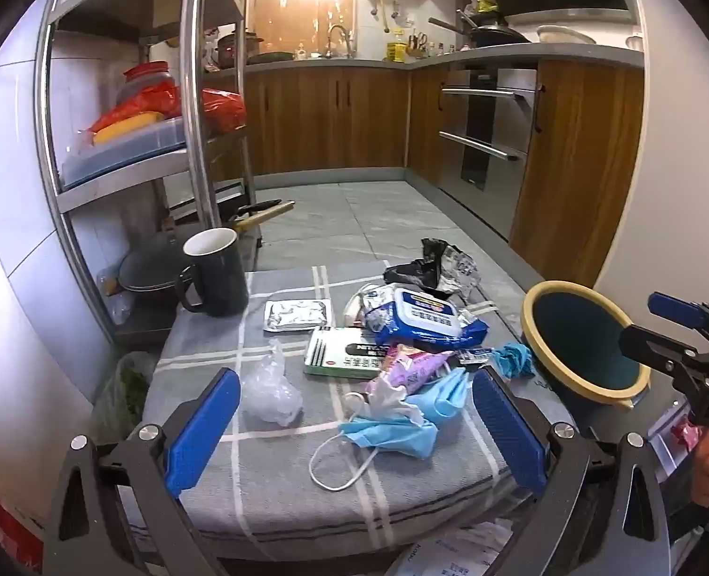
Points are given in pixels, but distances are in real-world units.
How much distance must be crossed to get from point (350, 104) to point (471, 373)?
1631 mm

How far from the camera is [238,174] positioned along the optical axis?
5.123 ft

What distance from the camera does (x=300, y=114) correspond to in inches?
56.30

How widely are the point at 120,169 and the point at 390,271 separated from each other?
49.0 cm

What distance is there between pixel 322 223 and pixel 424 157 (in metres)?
0.718

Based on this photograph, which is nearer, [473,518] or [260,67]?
[473,518]

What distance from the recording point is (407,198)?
151.4 cm

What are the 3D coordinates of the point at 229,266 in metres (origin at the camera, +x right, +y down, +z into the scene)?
(-0.174, -0.030, 0.376)

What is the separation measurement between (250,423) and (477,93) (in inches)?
45.32

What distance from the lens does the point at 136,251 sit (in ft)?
1.979

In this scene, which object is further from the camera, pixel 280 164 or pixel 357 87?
pixel 280 164

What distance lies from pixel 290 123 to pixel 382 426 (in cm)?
166.6

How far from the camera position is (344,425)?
251mm

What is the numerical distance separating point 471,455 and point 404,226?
107.0cm

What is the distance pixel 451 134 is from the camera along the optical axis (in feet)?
3.463

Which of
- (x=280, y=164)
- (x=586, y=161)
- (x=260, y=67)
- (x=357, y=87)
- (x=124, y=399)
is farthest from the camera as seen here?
(x=280, y=164)

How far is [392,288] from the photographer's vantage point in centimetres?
37.9

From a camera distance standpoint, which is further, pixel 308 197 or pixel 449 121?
pixel 308 197

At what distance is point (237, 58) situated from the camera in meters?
0.646

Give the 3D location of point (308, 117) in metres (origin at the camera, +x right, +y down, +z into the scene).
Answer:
(-0.267, -0.983, 1.445)

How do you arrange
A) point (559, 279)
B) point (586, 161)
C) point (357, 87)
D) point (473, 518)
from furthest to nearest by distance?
1. point (357, 87)
2. point (559, 279)
3. point (586, 161)
4. point (473, 518)

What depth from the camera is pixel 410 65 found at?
1286mm

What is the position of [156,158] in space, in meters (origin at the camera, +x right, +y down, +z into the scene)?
(-0.317, -0.209, 0.349)
